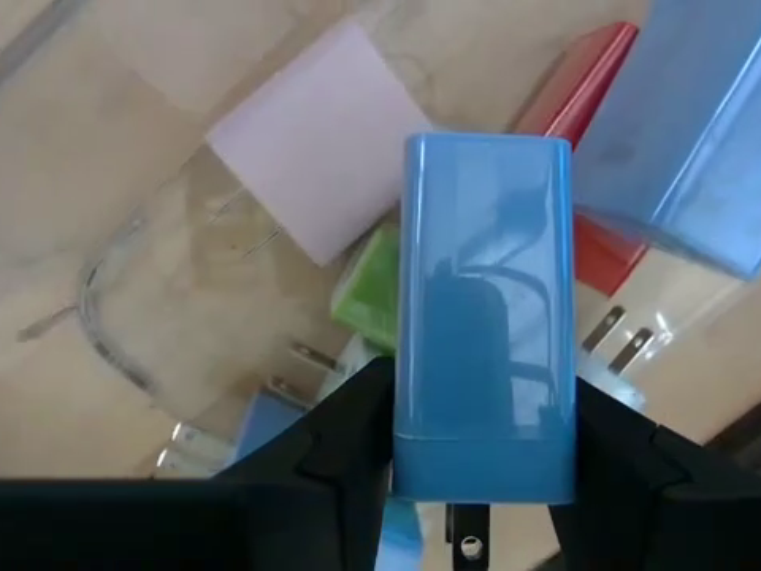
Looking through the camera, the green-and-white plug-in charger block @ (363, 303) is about 5.3 in away.
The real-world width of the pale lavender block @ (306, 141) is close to 1.7 in.
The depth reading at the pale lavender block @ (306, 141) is 4.7 in.
